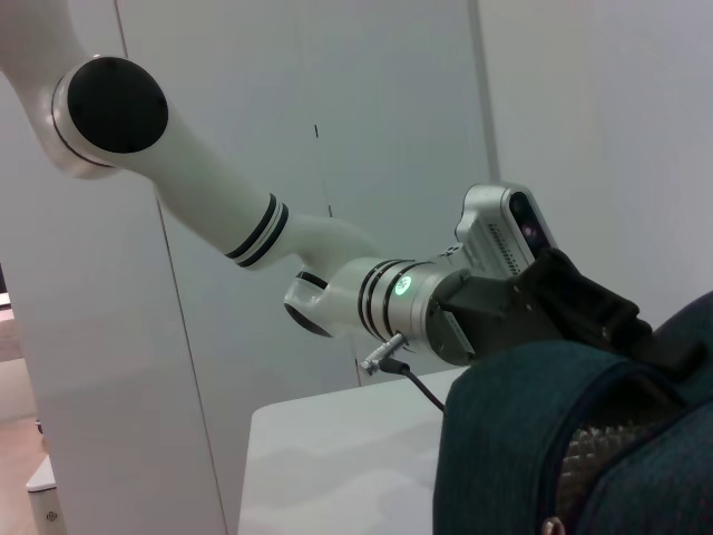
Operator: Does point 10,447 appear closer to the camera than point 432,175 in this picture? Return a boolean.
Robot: false
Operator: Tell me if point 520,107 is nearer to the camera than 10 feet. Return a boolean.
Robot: true
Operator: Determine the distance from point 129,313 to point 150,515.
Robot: ~1.6 feet
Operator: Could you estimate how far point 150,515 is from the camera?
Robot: ~5.3 feet
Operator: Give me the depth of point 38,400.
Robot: ~5.2 feet
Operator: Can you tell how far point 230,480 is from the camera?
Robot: ~5.3 feet
